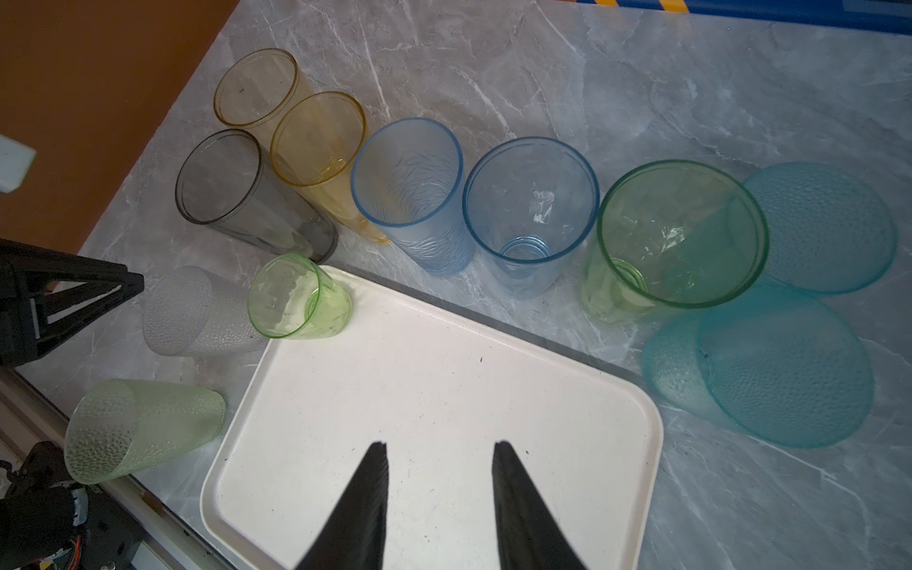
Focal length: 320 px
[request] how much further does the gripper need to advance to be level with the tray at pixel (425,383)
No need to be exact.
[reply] 18 cm
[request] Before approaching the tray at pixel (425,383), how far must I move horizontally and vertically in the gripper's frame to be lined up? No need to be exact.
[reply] Left by 2 cm, down by 14 cm
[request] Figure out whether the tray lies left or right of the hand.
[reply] Left
